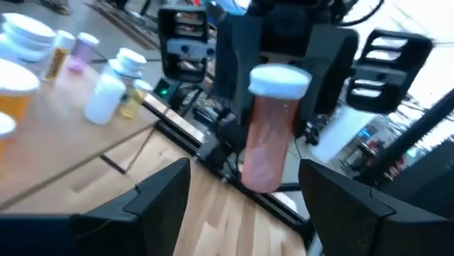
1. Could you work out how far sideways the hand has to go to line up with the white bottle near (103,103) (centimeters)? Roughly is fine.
left: 17
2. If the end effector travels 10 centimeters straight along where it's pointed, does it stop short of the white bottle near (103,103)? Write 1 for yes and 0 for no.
1
